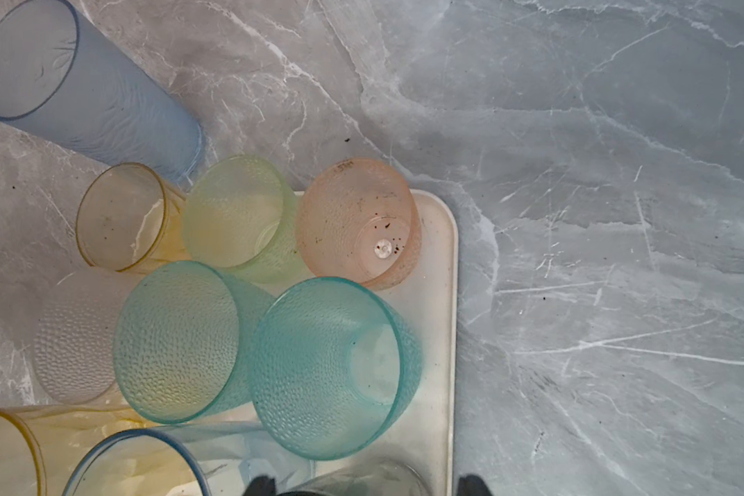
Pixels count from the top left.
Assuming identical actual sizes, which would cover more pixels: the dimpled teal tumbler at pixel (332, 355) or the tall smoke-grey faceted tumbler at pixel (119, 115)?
the dimpled teal tumbler
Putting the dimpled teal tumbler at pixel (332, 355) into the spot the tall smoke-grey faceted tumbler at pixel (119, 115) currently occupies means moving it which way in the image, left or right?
left
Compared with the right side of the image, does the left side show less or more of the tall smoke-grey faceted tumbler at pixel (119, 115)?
more
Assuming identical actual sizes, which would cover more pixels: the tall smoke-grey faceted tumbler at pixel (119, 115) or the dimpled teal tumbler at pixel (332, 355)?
the dimpled teal tumbler
